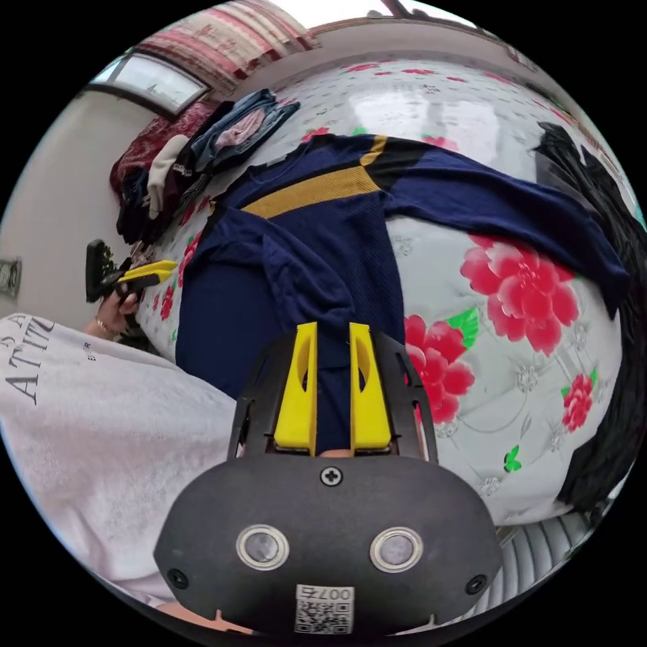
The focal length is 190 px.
- Tell me the distance from the viewpoint to point (410, 237). Tell me briefly.
- Around 219 mm.
- Looking from the camera, how much further away is point (284, 191) than point (430, 321)? Tell me briefly.
- Close to 127 mm.
- Tell me how far into the scene point (279, 223) sits, measured from the camera. Tell me briefly.
- About 312 mm.
